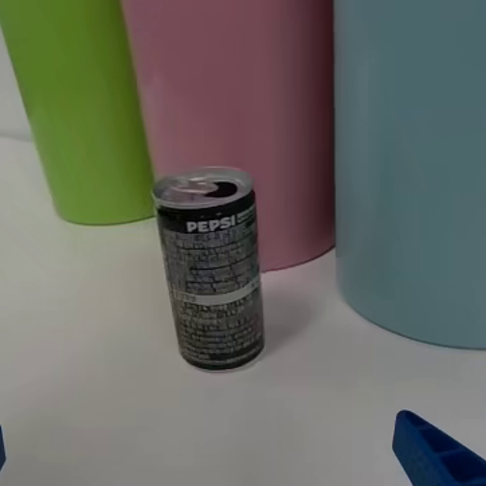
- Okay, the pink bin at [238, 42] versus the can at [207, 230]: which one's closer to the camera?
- The closer one is the can.
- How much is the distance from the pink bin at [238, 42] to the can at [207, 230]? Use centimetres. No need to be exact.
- The distance is about 13 cm.
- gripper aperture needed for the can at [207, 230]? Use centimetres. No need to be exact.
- Looks like 5 cm.
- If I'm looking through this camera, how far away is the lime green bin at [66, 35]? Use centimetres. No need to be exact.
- It's about 41 cm away.
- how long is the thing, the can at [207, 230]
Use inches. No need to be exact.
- Probably 4 in.
